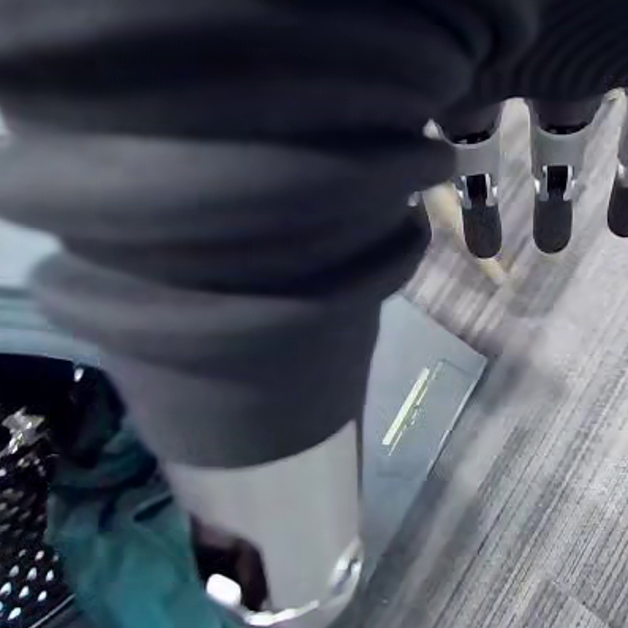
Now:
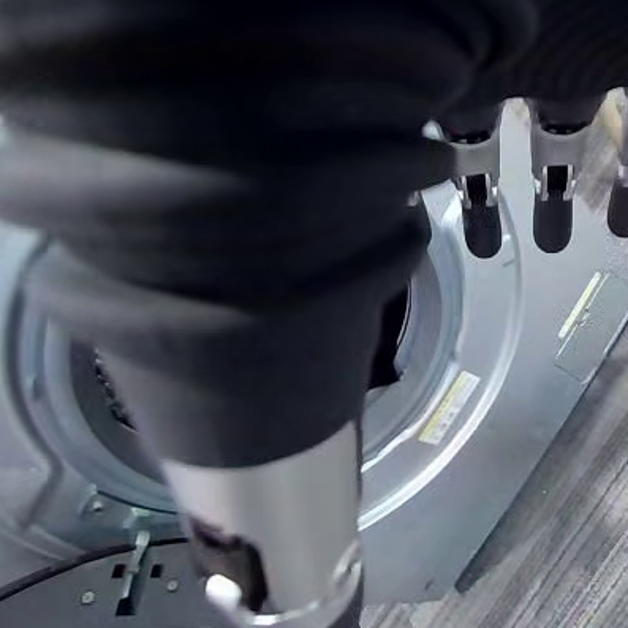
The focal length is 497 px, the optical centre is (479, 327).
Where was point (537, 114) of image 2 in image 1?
on the gripper
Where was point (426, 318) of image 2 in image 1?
hidden
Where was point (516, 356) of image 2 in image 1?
hidden
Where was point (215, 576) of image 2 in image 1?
on the gripper
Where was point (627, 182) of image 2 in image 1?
on the gripper
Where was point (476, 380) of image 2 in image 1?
hidden
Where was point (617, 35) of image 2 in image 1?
on the gripper
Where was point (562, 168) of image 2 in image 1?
on the gripper
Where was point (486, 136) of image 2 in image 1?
on the gripper
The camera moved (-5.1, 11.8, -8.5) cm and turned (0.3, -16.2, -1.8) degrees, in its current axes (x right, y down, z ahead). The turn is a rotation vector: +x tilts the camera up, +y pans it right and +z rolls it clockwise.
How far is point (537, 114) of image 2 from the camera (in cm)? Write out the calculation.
Match in image 1: it moves with the camera, so can't triangulate
Estimated depth ≈ 14.1 cm
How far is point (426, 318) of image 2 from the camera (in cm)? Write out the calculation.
Match in image 1: hidden, so can't triangulate
Estimated depth ≈ 53.8 cm
